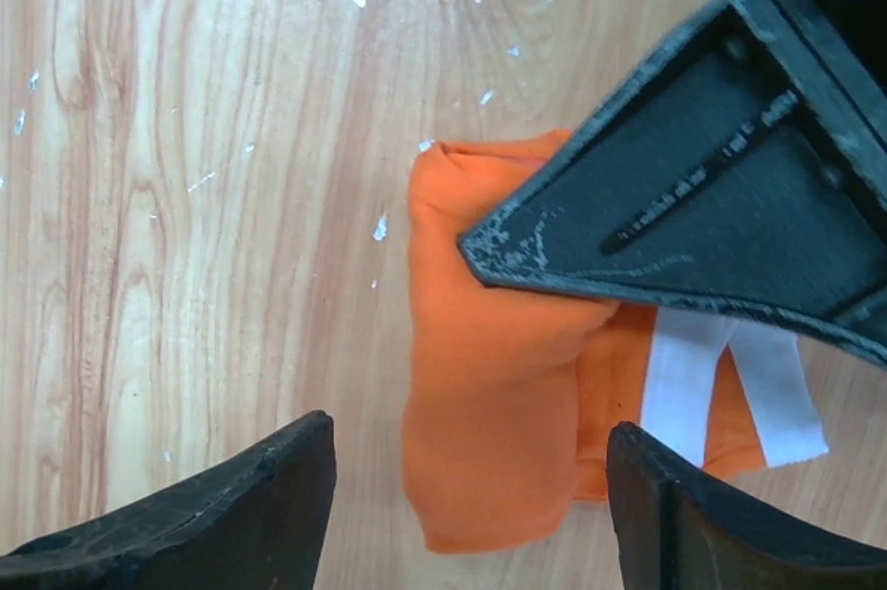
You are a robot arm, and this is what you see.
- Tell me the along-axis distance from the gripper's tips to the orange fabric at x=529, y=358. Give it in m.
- 0.017 m
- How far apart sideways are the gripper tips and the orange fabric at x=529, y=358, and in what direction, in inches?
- right by 0.6 in
